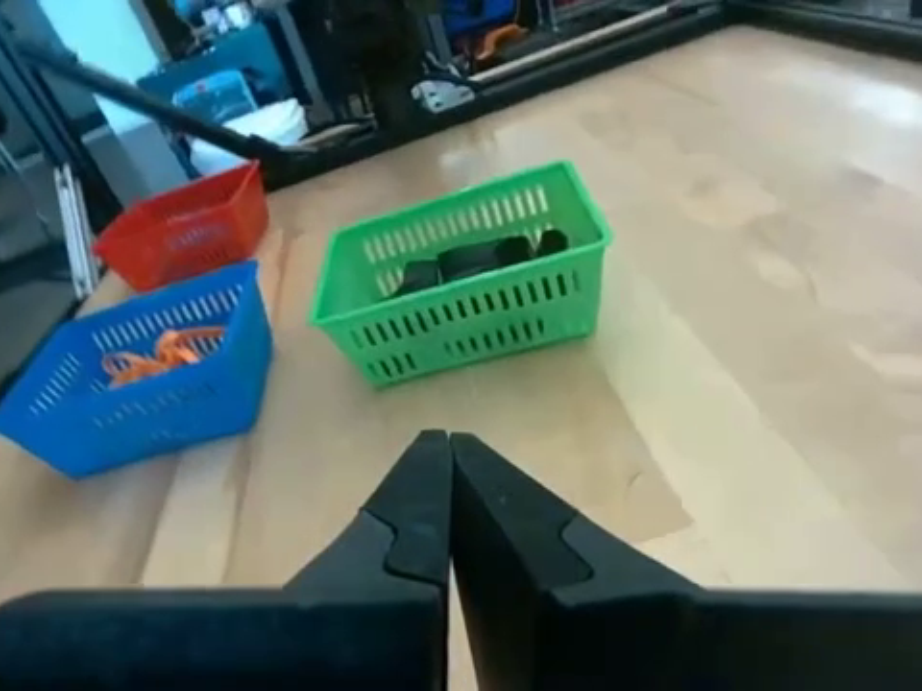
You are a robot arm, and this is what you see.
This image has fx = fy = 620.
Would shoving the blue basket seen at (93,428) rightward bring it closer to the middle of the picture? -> yes
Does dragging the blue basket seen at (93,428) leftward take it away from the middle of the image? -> yes
